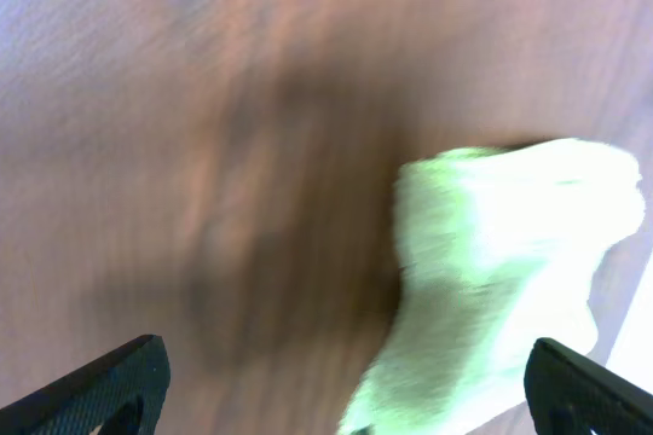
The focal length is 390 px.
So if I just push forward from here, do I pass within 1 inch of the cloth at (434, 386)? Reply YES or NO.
NO.
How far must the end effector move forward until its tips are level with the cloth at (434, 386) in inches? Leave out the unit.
2.3
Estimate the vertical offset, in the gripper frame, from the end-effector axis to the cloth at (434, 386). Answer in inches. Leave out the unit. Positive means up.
-3.0
